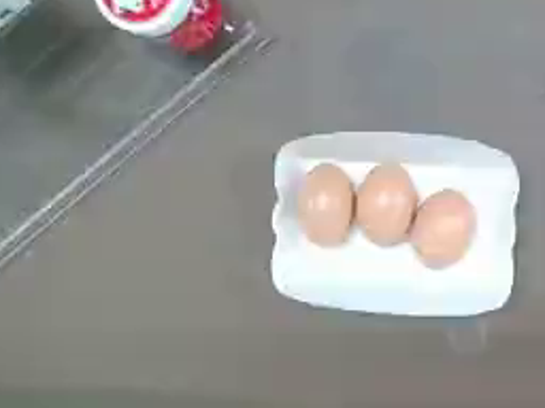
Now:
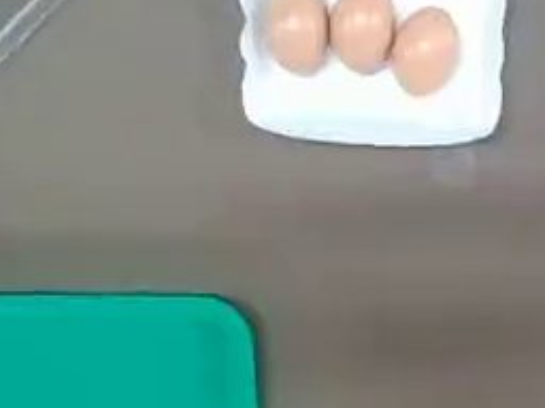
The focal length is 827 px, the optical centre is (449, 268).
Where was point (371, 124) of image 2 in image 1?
[391, 294]
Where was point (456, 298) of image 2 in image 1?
out of view
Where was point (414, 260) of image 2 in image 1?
out of view
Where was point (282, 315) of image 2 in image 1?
out of view
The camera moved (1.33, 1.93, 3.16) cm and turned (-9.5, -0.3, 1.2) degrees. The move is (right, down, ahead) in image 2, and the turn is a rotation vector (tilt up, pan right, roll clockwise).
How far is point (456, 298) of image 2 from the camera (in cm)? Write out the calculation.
Match in image 1: out of view, so can't triangulate
Estimated depth ≈ 61.6 cm
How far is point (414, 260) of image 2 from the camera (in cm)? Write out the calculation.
Match in image 1: out of view, so can't triangulate
Estimated depth ≈ 60.8 cm
